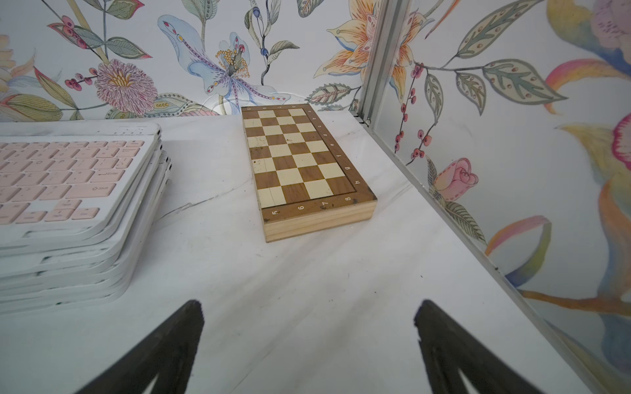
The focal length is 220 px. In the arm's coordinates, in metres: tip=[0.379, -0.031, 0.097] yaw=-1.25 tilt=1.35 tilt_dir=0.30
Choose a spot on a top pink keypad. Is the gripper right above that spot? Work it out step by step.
Top pink keypad: at (51, 178)
Going straight down, the gripper lands at: (299, 374)
Offset right in the image: about -0.215 m
Offset up in the image: about 0.104 m
Image right, in the arm's axes = (cos(yaw), sin(yaw)) = (cos(-1.25), sin(-1.25)) = (0.315, -0.949)
Image up, in the arm's axes = (-sin(yaw), cos(yaw)) = (0.949, 0.315)
Move = offset right * image right + offset up * image up = -0.215 * (0.315, -0.949) + 0.104 * (0.949, 0.315) = (0.031, 0.237) m
New position = tip + move = (0.379, -0.031) + (0.031, 0.237) = (0.410, 0.206) m
Distance to move = sqrt(0.031^2 + 0.237^2) = 0.239 m
Lined up (within 0.02 m)? 0.239 >= 0.02, so no
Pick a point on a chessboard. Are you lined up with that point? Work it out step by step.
Chessboard: at (300, 161)
Going straight down, the gripper lands at: (299, 374)
Offset right in the image: about -0.008 m
Offset up in the image: about 0.198 m
Image right, in the arm's axes = (cos(yaw), sin(yaw)) = (cos(-1.25), sin(-1.25)) = (0.315, -0.949)
Image up, in the arm's axes = (-sin(yaw), cos(yaw)) = (0.949, 0.315)
Move = offset right * image right + offset up * image up = -0.008 * (0.315, -0.949) + 0.198 * (0.949, 0.315) = (0.185, 0.070) m
New position = tip + move = (0.379, -0.031) + (0.185, 0.070) = (0.564, 0.039) m
Distance to move = sqrt(0.185^2 + 0.070^2) = 0.198 m
Lined up (within 0.02 m)? 0.198 >= 0.02, so no
